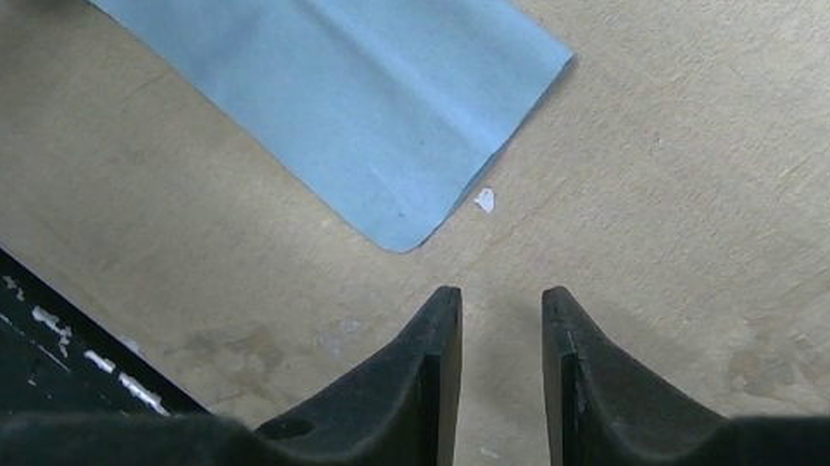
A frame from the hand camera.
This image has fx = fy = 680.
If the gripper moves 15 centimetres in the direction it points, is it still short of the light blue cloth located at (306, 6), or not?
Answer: no
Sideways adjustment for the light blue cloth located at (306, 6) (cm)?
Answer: 5.0 centimetres left
